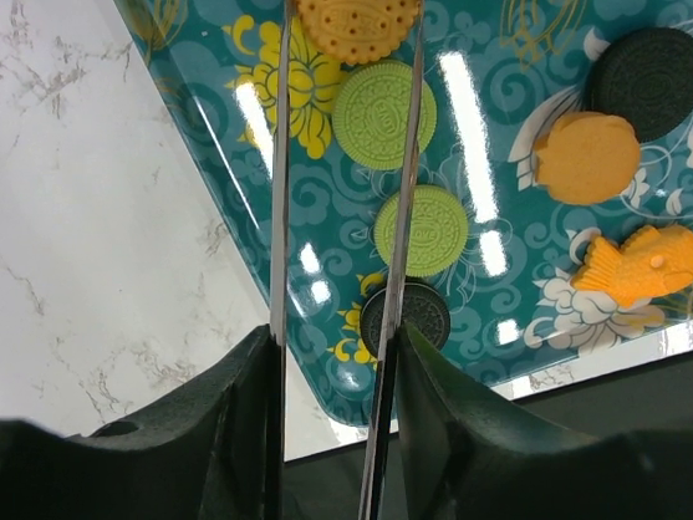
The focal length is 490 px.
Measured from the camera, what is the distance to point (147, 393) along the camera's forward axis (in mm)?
271

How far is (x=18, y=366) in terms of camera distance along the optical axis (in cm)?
26.0

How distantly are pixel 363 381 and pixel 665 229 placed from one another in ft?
0.556

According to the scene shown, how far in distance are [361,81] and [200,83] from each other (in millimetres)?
68

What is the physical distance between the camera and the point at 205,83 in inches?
8.22

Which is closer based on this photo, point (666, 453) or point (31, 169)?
point (666, 453)

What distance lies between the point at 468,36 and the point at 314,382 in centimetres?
17.9

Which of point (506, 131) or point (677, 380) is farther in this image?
point (677, 380)

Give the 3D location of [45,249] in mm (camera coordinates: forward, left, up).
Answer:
(236, 148, 5)

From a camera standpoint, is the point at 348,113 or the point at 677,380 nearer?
the point at 348,113

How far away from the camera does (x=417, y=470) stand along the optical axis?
0.096m

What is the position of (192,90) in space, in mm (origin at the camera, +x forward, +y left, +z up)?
(209, 66, 73)

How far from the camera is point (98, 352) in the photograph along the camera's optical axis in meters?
0.259

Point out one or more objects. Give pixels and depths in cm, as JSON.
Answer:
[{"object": "round orange cookie", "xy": [356, 13], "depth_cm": 19.1}]

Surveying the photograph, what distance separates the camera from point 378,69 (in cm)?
20.3

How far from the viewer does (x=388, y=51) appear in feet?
0.651

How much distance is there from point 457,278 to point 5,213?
22.2 cm

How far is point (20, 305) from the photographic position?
0.808 ft
